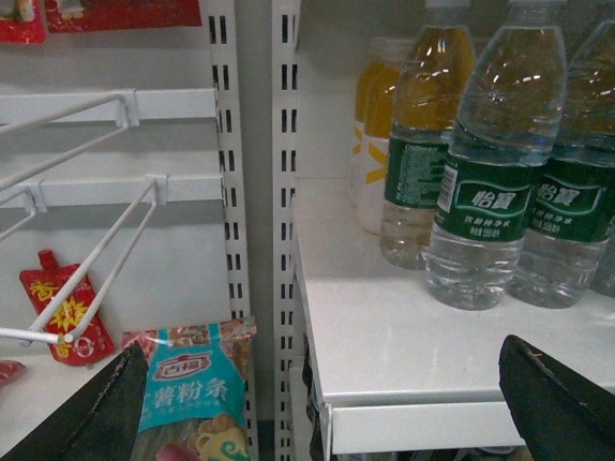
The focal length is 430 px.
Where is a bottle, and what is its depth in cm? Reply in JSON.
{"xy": [513, 97], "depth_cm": 26.5}
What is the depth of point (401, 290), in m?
0.37
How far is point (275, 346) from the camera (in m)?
0.70
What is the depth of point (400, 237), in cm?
38.9
